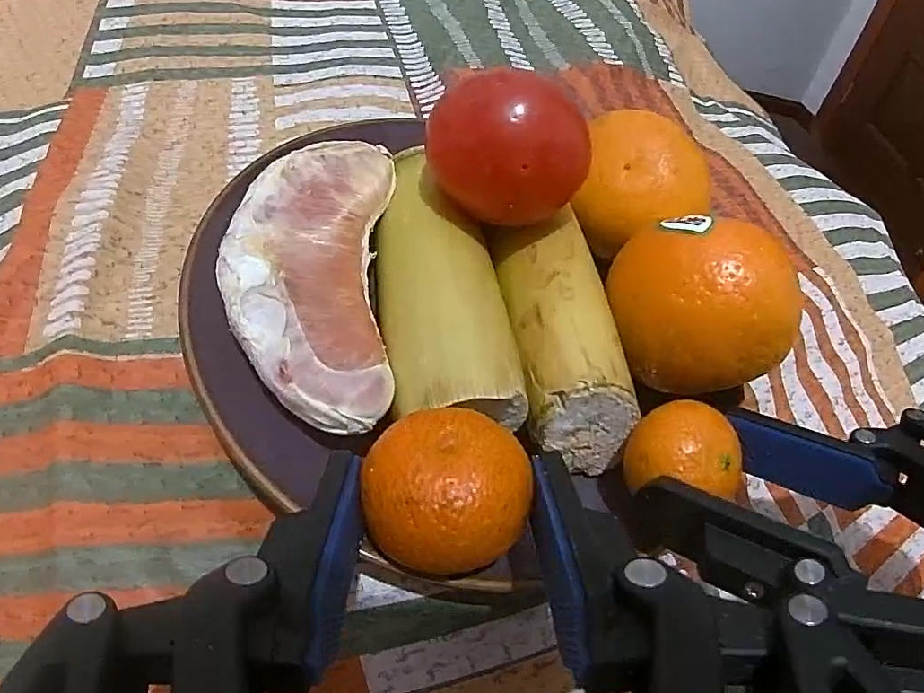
Quick check: width of the red tomato in m?
Around 0.049 m
From the quilt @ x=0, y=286, how far is the pomelo wedge @ x=314, y=286 in m?
Around 0.124 m
Which of these two is further from the camera: the quilt, the dark plate?
The quilt
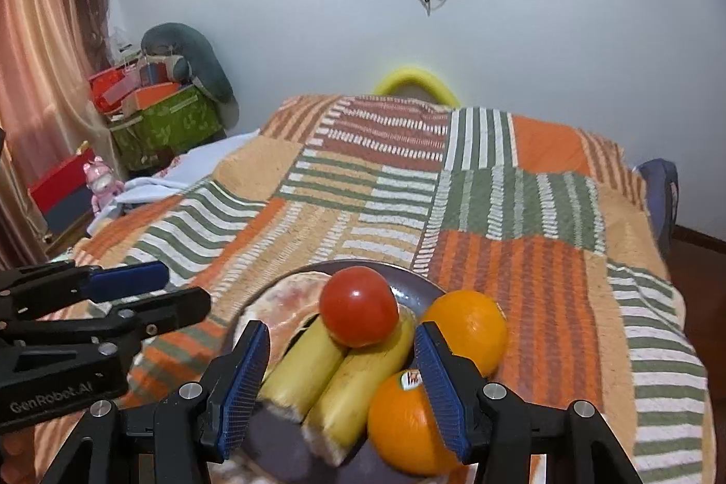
Quick check: width of the tomato in m?
Around 0.046 m
From the tomato @ x=359, y=307, how far is the plate @ x=416, y=289 in m?
Around 0.089 m
Which of these two is further from the camera: the plate, the tomato?
The plate
